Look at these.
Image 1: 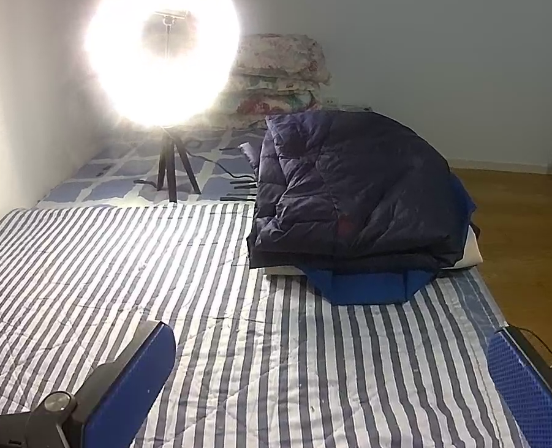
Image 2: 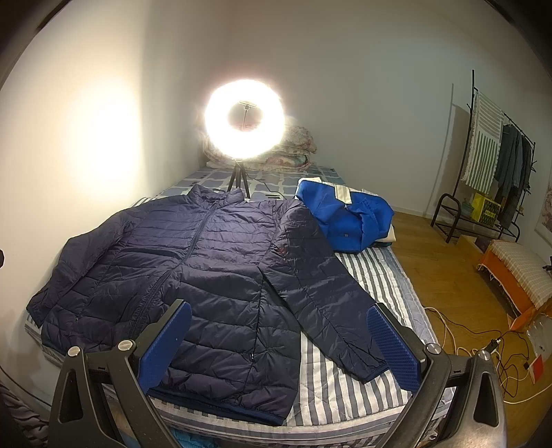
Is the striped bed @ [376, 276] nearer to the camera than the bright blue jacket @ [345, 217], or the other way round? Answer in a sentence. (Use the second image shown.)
Comparing the bright blue jacket @ [345, 217] and the striped bed @ [376, 276], the smaller distance from the camera belongs to the striped bed.
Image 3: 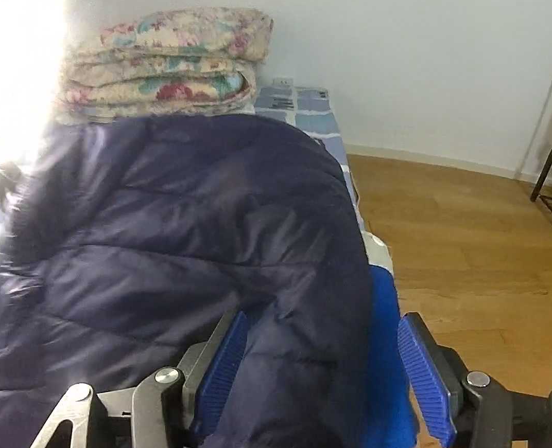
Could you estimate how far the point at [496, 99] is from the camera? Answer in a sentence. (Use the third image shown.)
The point at [496, 99] lies at roughly 44.5 inches from the camera.
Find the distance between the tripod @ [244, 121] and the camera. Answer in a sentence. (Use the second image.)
The image puts the tripod @ [244, 121] at a depth of 28.3 inches.
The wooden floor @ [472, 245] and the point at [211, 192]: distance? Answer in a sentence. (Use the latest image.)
Measured in 3D, the distance from the wooden floor @ [472, 245] to the point at [211, 192] is 41.2 inches.
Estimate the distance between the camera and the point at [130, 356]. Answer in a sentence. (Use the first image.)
In camera coordinates, the point at [130, 356] has a depth of 3.6 inches.
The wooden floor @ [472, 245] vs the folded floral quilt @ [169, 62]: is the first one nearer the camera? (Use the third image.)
No.
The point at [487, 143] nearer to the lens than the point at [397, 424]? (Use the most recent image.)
No.
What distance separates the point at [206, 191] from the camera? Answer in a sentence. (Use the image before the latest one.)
The image puts the point at [206, 191] at a depth of 30.6 inches.
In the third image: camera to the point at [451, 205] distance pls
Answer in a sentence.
The distance between the lens and the point at [451, 205] is 45.1 inches.
